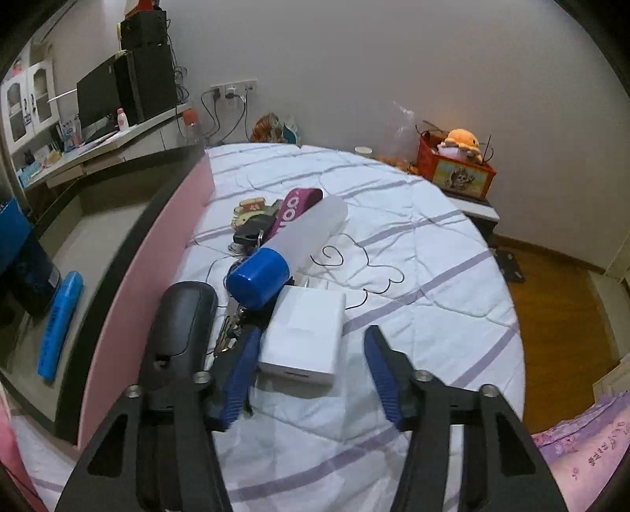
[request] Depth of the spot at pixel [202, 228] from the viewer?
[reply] It's 21.1 centimetres away.
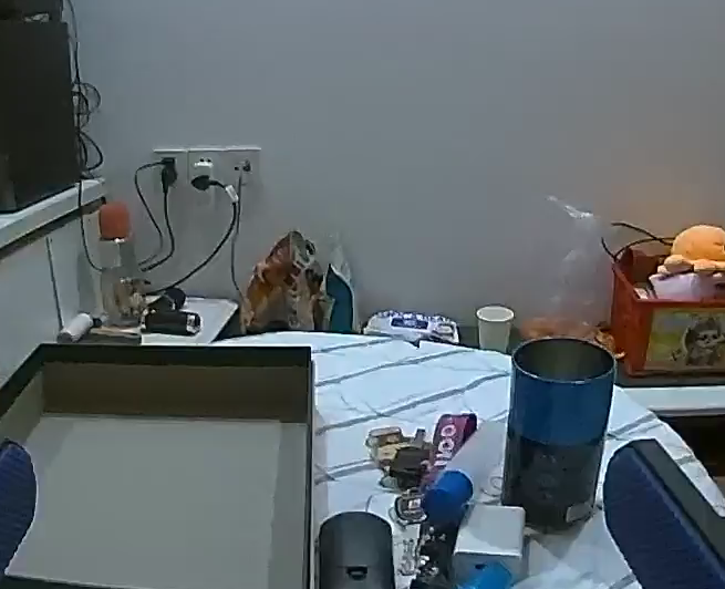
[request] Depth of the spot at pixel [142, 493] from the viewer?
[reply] It's 41.7 centimetres away.
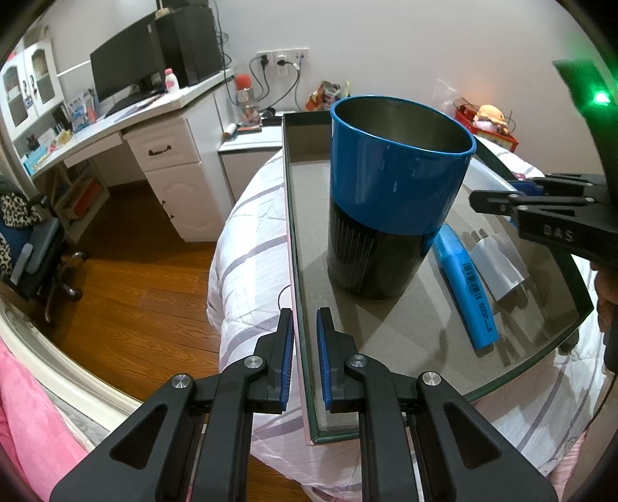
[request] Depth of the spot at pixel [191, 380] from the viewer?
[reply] It's 6.4 centimetres away.
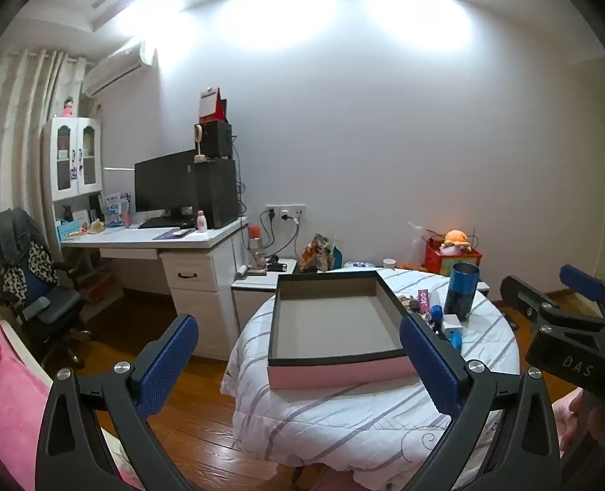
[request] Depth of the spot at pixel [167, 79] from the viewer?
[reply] It's 124.1 centimetres away.
